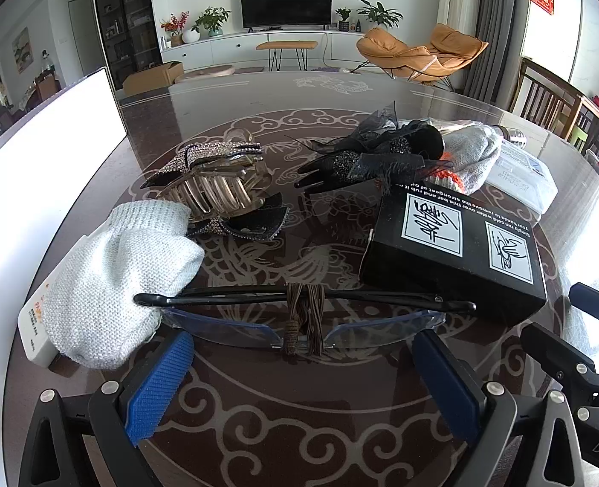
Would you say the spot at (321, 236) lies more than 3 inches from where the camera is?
yep

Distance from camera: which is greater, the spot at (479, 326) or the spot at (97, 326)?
The spot at (479, 326) is the more distant one.

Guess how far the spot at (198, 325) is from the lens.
The depth is 4.1 inches.

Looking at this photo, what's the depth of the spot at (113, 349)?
About 3.1 inches from the camera.

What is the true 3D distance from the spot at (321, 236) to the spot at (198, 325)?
About 3.2 inches apart.

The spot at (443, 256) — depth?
The depth is 3.9 inches.

